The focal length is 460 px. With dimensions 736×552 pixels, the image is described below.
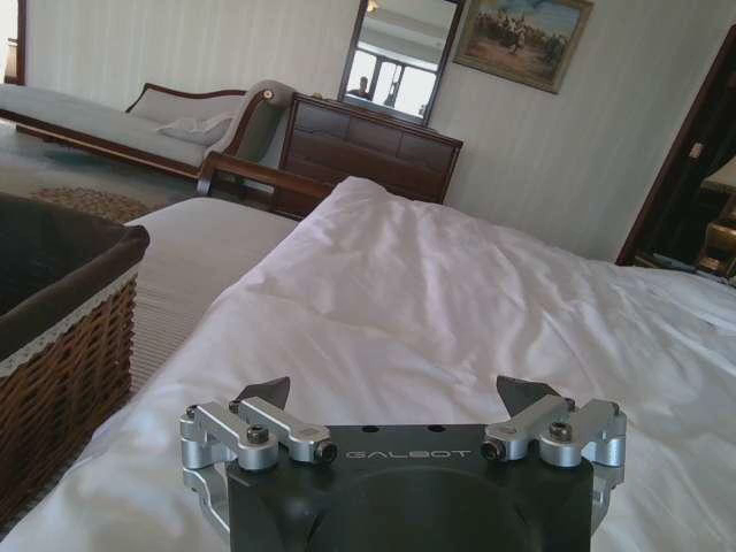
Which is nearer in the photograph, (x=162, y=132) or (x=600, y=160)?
(x=162, y=132)

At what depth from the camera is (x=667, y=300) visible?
1.322 m

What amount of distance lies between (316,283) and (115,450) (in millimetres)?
350

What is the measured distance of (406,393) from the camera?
430 mm

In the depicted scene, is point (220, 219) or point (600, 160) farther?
point (600, 160)

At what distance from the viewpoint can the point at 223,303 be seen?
18.65 inches

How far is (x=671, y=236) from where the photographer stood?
3.372 metres

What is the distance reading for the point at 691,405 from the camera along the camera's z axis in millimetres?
601

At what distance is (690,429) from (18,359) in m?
0.675

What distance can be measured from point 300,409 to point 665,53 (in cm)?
391.8

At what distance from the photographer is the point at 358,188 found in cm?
142.7

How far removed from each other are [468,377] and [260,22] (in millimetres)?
3445

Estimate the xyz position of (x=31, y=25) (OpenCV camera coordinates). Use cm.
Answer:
(-241.7, -183.8, 323.1)

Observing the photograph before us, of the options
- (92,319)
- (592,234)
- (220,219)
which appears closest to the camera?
(92,319)

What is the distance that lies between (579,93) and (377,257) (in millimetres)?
3175

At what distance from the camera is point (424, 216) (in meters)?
1.355

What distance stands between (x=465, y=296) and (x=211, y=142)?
2.562 metres

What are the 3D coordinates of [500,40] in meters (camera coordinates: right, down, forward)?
(0.926, -1.705, 3.178)

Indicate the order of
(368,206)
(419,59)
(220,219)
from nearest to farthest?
(368,206)
(220,219)
(419,59)

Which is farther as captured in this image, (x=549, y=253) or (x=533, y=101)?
(x=533, y=101)

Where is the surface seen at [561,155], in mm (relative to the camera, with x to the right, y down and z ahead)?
(1455, -959, 3420)

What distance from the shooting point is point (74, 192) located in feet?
8.383

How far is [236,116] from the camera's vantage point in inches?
107.71
